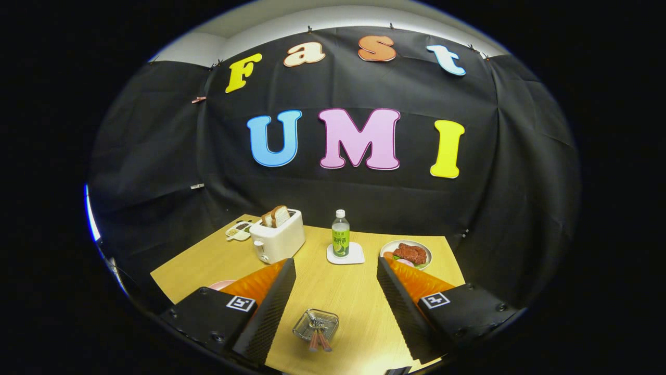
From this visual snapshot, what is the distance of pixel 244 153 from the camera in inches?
32.78

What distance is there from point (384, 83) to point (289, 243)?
0.846 m

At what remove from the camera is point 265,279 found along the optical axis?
10.1cm

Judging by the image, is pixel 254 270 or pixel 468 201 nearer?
pixel 254 270

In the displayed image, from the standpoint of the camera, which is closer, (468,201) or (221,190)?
(468,201)

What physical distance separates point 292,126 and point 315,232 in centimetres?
58.9

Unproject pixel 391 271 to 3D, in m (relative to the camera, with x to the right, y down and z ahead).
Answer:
(0.042, 0.068, 0.115)

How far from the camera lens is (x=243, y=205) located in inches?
38.50

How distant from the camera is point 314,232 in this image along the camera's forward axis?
80.1 cm

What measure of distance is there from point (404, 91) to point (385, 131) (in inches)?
9.53

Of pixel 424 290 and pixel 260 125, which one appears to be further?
pixel 260 125

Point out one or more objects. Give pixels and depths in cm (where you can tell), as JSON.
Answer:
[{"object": "wire cutlery holder", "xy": [315, 325]}, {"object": "bottle", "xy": [340, 233], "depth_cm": 54.7}]

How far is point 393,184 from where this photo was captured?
73.2 centimetres

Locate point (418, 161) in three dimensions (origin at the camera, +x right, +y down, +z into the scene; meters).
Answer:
(0.352, -0.163, 0.673)

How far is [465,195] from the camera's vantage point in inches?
26.57

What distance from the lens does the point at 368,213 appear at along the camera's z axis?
0.808 meters

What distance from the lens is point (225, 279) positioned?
0.423 m
